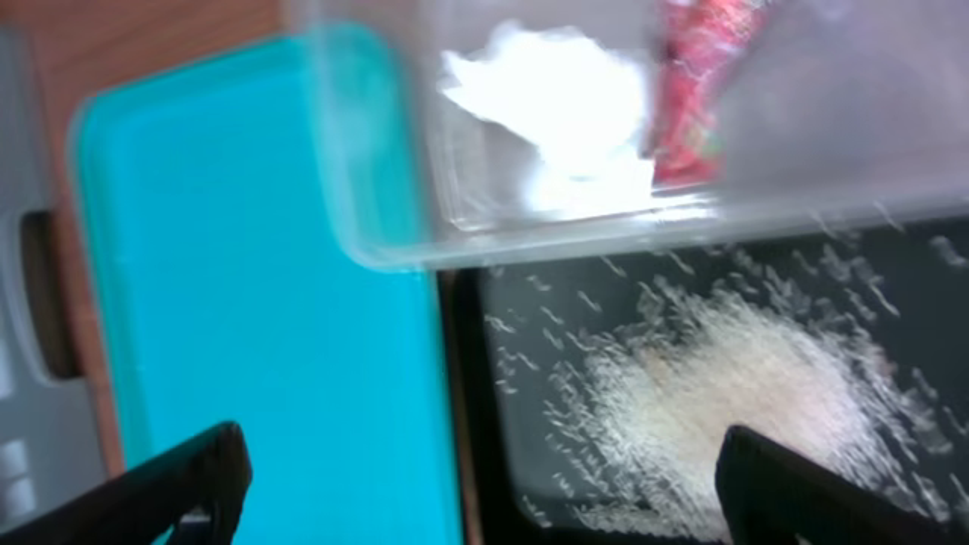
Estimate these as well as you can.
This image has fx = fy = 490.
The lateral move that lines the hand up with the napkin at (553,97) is four centimetres to the right.
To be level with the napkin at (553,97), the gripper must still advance twenty centimetres.
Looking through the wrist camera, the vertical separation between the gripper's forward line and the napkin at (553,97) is five centimetres up.
